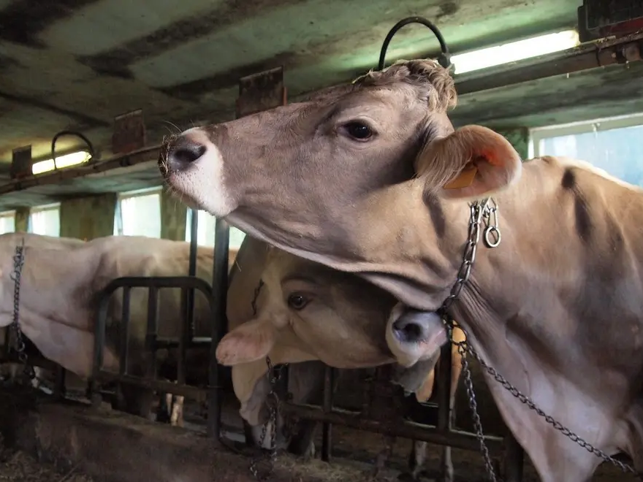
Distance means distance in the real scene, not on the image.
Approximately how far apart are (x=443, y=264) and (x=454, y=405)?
8.88 ft

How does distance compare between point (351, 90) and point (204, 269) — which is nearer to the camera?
point (351, 90)

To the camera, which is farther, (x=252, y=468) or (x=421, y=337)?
(x=252, y=468)

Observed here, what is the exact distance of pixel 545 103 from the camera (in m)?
5.77

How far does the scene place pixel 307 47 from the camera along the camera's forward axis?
4.70 meters

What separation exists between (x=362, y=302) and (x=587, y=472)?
3.01 ft

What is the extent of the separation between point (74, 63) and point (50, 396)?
3.02 m

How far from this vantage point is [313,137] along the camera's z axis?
1.65 meters

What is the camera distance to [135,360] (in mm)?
3899

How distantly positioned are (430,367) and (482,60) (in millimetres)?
2065

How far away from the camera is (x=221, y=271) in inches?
112

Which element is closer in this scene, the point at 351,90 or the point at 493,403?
the point at 351,90

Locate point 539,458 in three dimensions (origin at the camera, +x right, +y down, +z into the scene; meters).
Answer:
(0.66, 0.66, 1.79)

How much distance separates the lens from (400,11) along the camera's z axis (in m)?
4.01

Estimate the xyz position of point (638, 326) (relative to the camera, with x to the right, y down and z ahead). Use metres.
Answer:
(0.88, 0.24, 1.65)

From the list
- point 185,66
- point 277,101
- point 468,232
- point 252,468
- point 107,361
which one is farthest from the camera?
point 185,66

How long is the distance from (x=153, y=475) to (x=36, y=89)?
4692 mm

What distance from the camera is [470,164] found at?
1.51 m

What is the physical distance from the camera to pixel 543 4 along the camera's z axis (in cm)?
386

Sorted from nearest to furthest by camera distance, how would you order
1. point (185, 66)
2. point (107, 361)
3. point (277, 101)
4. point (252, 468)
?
point (252, 468) < point (277, 101) < point (107, 361) < point (185, 66)

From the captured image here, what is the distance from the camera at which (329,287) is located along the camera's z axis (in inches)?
91.1

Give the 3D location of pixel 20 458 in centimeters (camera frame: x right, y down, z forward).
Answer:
(-173, 125, 340)

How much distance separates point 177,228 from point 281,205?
862 centimetres
